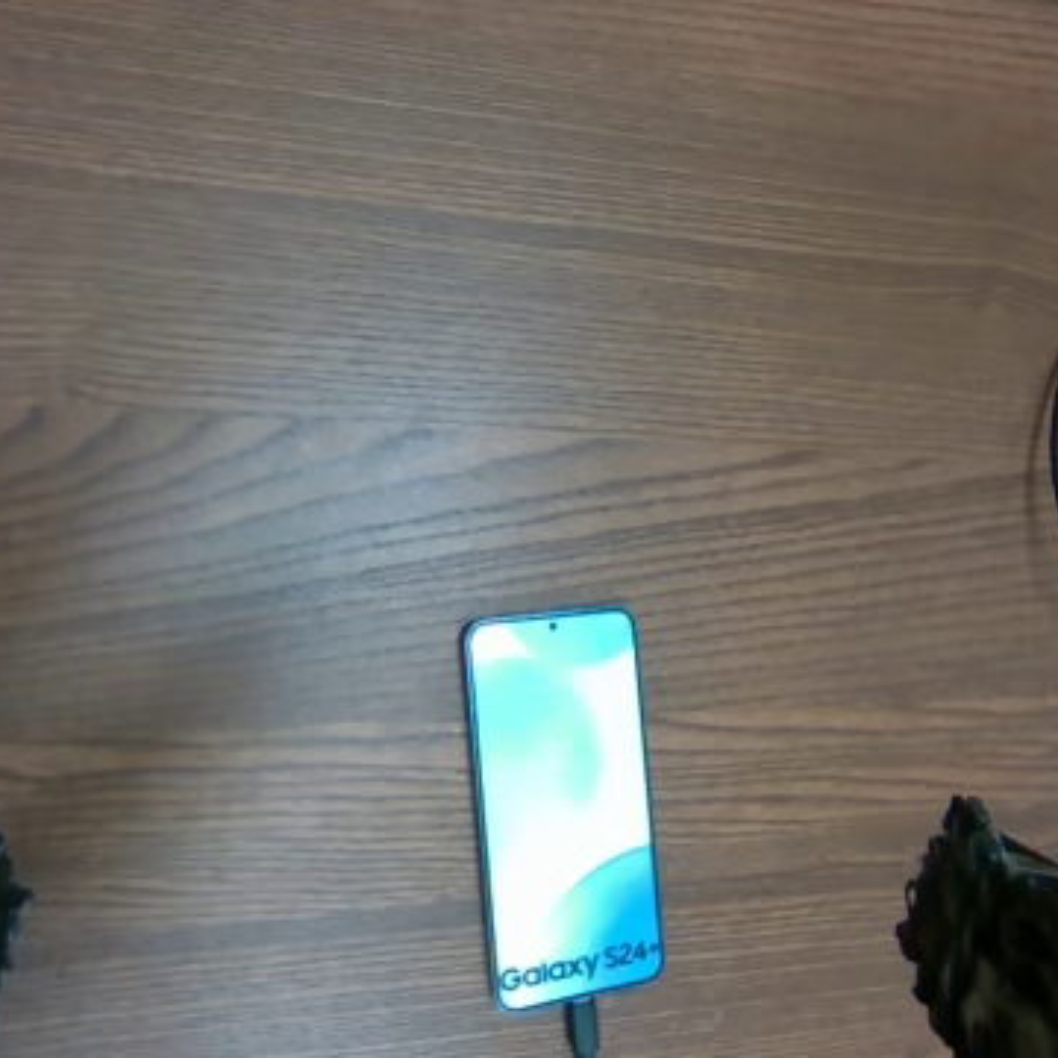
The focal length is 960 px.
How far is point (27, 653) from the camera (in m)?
0.342
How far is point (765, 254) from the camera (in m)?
0.450
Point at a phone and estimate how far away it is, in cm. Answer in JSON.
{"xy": [553, 674], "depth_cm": 39.6}
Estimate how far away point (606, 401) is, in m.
0.420
